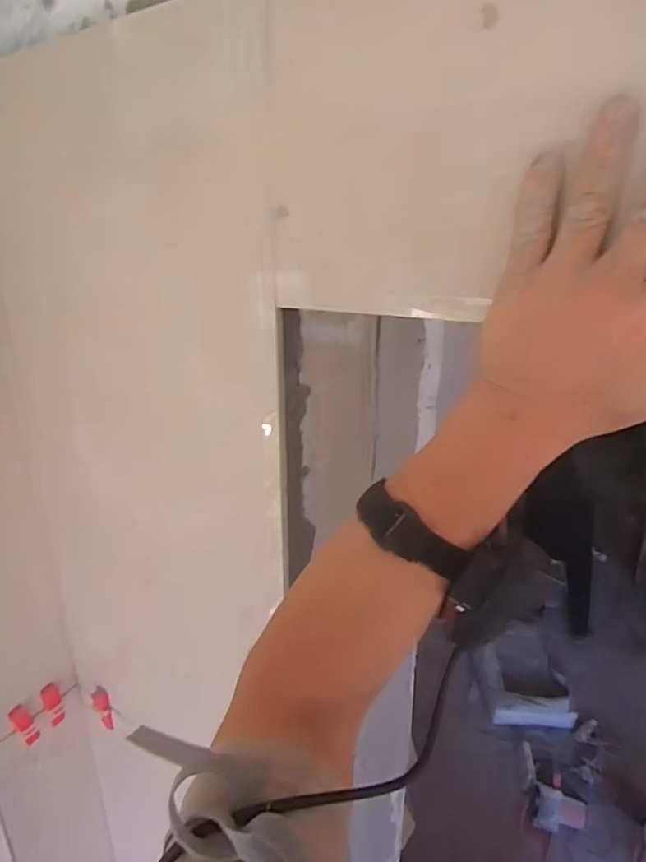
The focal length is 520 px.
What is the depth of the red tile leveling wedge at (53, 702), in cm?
75.8
